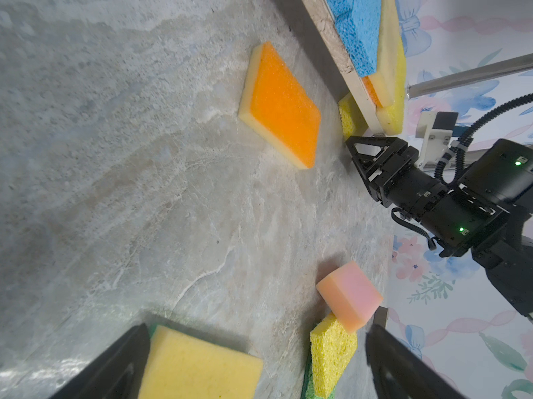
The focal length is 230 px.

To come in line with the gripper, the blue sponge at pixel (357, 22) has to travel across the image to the left.
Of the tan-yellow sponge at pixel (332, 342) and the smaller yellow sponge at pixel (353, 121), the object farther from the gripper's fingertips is the smaller yellow sponge.
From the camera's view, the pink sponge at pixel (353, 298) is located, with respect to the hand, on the right.
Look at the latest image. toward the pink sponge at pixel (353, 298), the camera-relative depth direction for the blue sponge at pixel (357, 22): farther
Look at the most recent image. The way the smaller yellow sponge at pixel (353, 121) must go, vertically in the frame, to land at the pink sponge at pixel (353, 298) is down.
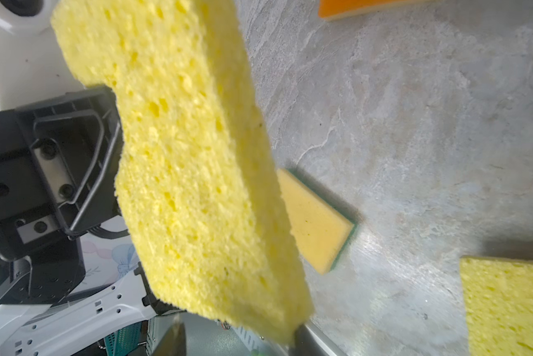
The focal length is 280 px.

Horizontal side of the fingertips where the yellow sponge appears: left
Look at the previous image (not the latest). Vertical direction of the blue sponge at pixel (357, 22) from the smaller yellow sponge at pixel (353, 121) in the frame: up
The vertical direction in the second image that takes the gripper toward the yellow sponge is up.
